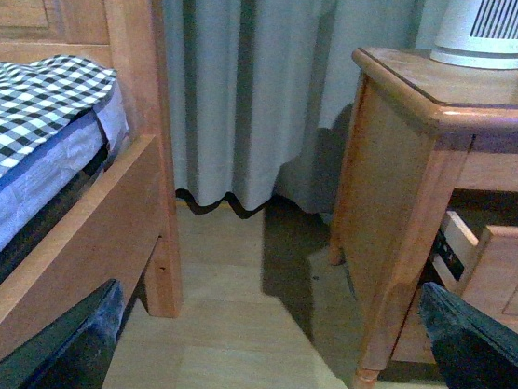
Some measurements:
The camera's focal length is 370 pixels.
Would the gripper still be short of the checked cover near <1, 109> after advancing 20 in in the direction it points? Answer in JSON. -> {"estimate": false}
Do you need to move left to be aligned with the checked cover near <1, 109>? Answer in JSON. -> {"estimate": true}
